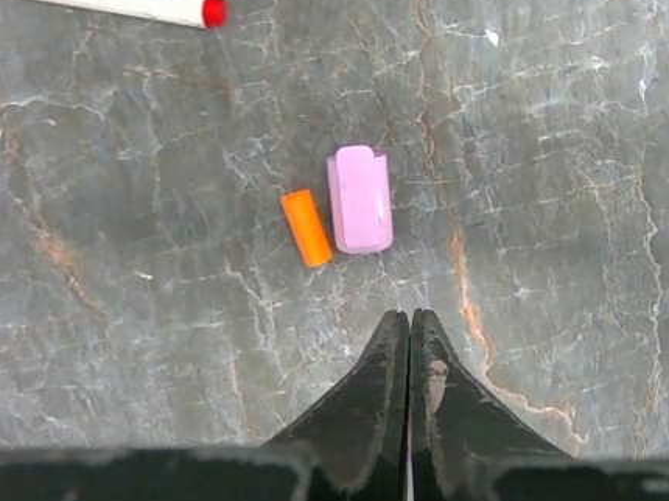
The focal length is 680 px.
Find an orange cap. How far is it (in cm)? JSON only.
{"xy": [296, 203], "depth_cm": 27.2}
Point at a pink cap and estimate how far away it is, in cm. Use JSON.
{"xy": [357, 167], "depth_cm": 26.0}
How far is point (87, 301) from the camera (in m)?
0.287
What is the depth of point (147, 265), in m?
0.284
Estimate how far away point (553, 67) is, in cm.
27.0
